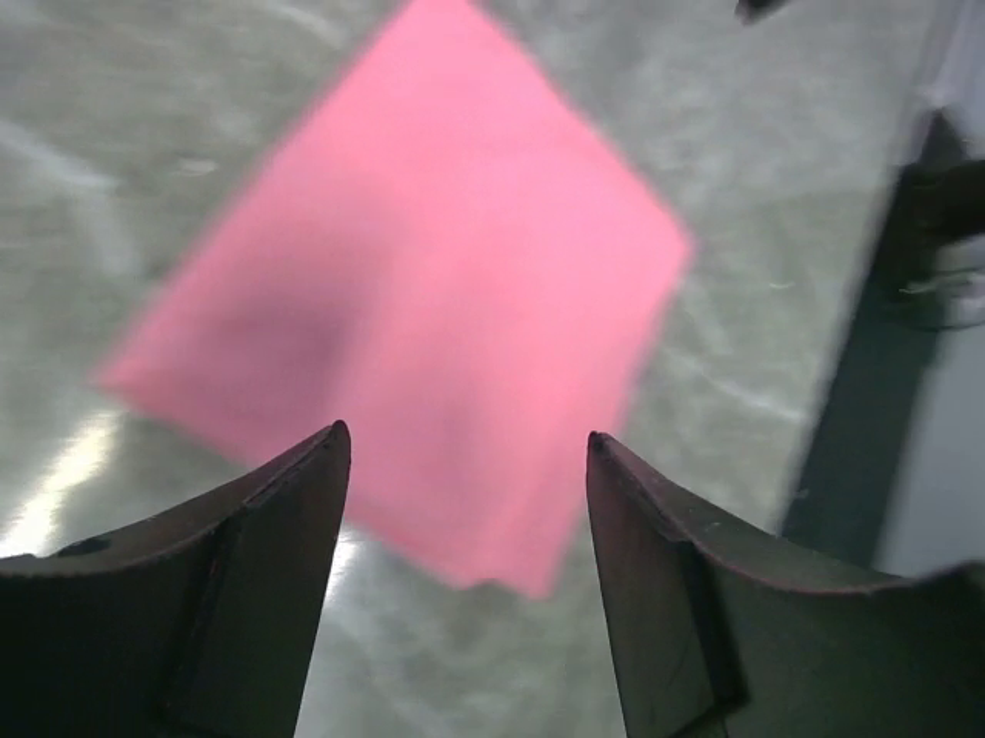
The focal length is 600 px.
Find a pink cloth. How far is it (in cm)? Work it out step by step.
Pixel: (442, 275)
Edges: (255, 179), (629, 388)
Apparent size = √((629 − 255)² + (388 − 179)²) = 428 px
Actual size ≈ 22.8 cm
Depth = focal length × actual size ÷ apparent size = 600 × 22.8 ÷ 428 = 32.0 cm
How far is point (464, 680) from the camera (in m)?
0.303
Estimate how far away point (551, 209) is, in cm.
33.9
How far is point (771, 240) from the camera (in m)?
0.424
